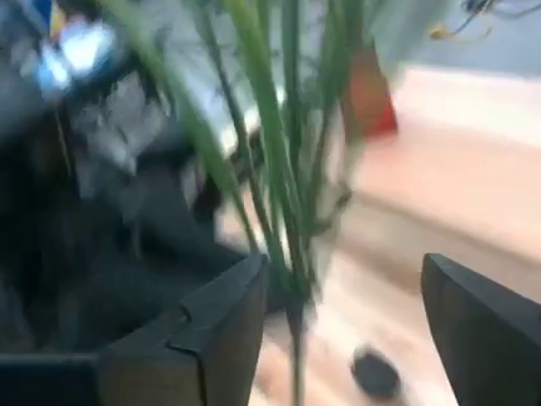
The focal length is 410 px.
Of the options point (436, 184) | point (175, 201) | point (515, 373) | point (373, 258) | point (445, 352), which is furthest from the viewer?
point (373, 258)

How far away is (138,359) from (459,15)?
3028 mm

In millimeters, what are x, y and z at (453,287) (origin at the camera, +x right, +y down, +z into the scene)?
(39, 18, 85)

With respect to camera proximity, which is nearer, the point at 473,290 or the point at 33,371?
the point at 33,371

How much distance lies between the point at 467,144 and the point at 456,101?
0.226 ft

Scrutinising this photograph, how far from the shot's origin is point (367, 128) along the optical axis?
0.391 metres

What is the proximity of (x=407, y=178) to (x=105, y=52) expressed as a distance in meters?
0.902

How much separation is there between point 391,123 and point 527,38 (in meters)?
2.332

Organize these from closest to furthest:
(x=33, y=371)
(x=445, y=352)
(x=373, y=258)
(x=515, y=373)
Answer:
1. (x=33, y=371)
2. (x=515, y=373)
3. (x=445, y=352)
4. (x=373, y=258)

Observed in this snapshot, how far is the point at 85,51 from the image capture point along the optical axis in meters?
1.013

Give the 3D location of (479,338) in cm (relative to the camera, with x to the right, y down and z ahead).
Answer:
(4.0, 2.6, 7.5)

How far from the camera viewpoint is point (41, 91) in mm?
150

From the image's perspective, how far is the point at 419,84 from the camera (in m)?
0.433

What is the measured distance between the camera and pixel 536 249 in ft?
0.818

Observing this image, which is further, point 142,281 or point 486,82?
point 486,82

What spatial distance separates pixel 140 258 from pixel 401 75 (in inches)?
15.43

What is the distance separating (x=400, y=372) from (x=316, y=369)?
0.271 feet

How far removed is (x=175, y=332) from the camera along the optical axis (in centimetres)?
6.6

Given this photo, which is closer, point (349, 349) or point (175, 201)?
point (175, 201)

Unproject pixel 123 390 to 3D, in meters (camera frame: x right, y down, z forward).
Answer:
(-0.014, 0.018, 0.041)

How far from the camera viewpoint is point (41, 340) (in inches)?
5.82

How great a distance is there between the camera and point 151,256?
0.543ft

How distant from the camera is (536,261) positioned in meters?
0.247
